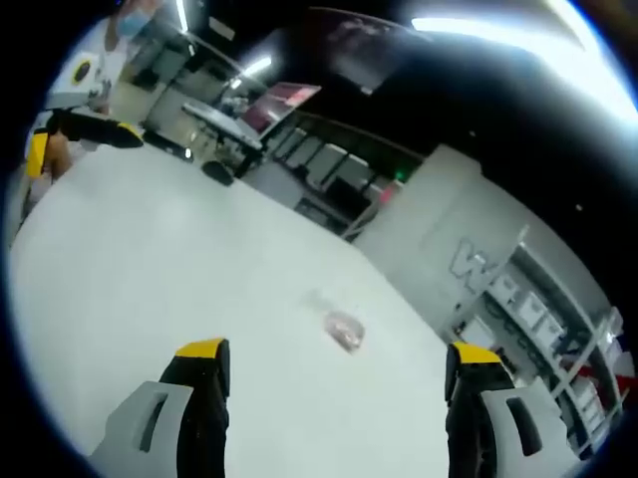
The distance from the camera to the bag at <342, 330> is 0.3 m.
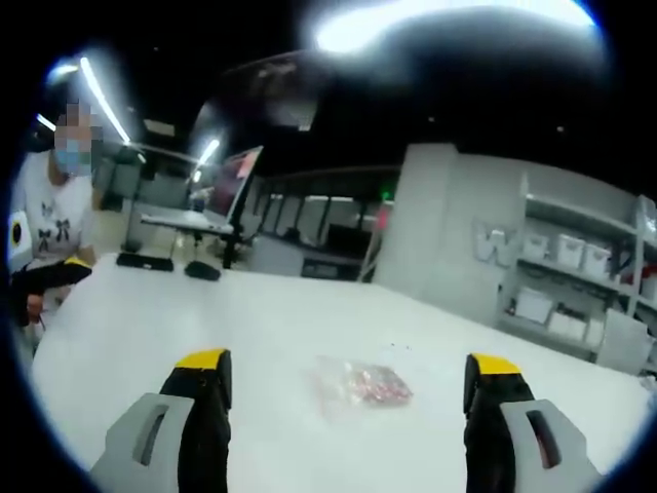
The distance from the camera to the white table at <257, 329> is 0.3 m.
